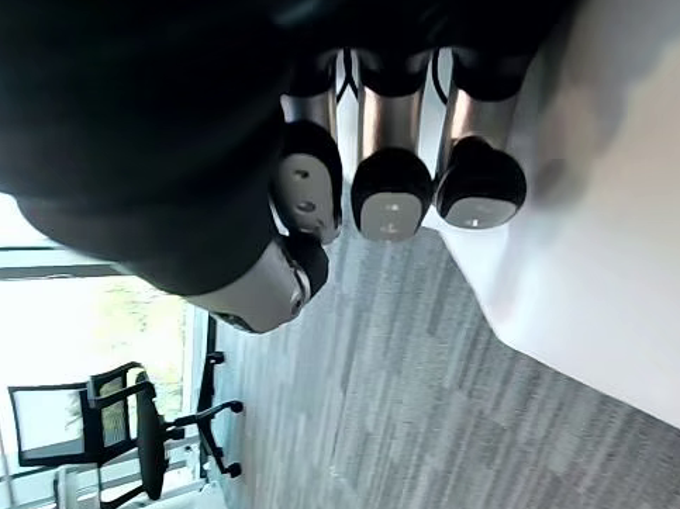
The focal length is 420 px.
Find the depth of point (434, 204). ~0.131 m
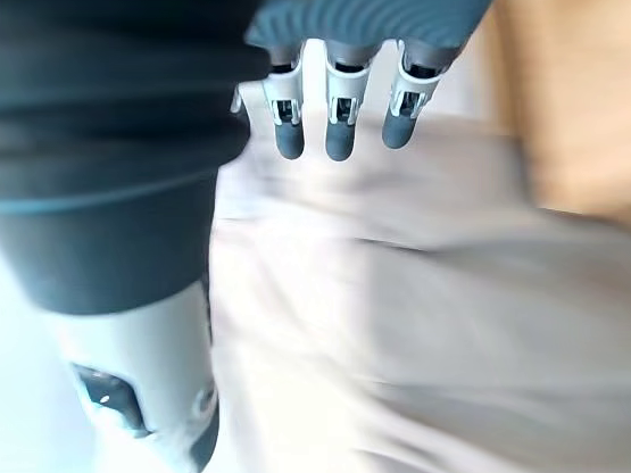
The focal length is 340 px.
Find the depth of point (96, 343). ~0.064 m
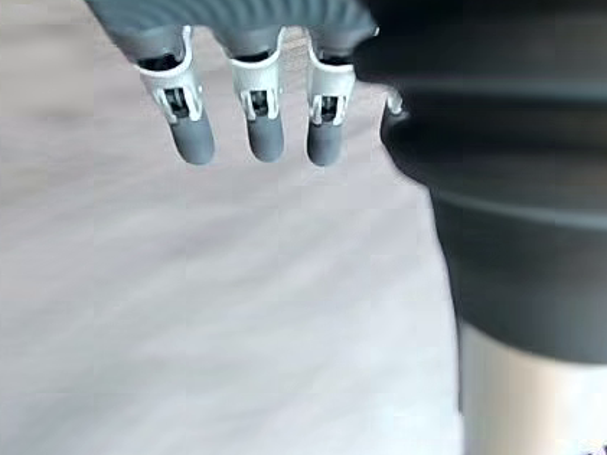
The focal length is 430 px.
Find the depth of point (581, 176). ~0.057 m
